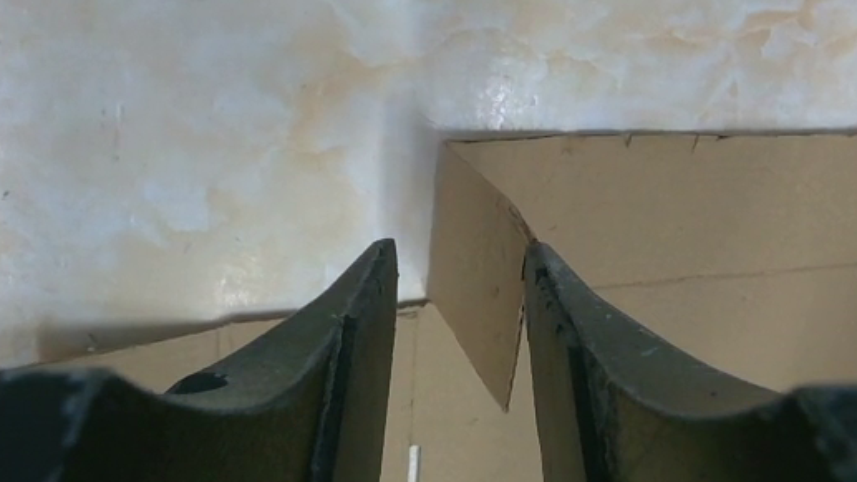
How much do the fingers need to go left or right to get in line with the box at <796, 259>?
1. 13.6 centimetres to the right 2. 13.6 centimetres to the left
1
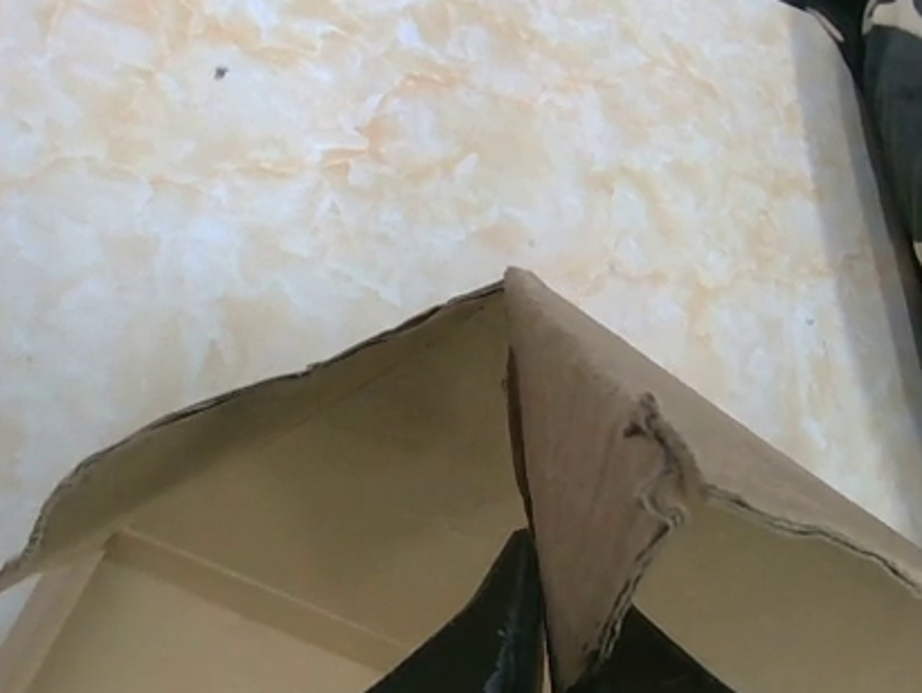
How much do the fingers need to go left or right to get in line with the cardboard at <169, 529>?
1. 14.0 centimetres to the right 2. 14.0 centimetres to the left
2
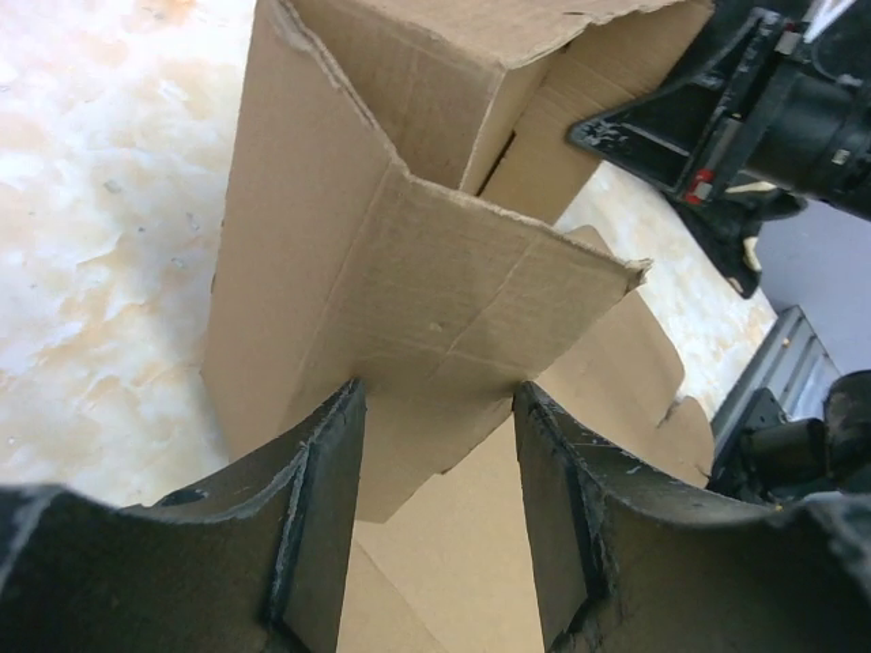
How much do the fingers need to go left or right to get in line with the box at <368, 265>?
1.7 centimetres to the left.
